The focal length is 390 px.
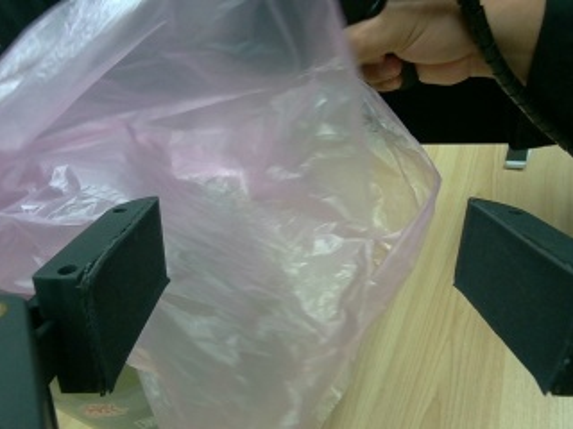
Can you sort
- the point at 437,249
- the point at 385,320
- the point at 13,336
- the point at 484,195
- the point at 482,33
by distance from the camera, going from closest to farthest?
the point at 13,336
the point at 482,33
the point at 385,320
the point at 437,249
the point at 484,195

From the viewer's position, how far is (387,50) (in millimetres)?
248

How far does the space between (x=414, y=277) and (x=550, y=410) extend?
140 mm

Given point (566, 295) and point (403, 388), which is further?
point (403, 388)

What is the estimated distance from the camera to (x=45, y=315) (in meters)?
0.066

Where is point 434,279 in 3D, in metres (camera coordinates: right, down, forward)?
(0.136, 0.060, 0.359)

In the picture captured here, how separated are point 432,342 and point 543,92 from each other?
201 mm

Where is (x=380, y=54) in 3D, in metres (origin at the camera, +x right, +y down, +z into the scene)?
(0.060, -0.102, 0.248)

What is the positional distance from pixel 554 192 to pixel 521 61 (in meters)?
0.196

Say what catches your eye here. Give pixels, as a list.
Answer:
- bag (258, 204)

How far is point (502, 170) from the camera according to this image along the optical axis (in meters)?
0.446

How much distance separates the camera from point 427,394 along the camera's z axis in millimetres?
284

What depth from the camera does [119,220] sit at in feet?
0.283

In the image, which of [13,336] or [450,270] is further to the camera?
[450,270]

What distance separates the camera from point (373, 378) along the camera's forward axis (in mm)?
303

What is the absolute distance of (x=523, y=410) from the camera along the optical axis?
10.22 inches

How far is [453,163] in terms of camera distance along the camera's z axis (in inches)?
18.89

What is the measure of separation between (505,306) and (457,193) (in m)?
0.383
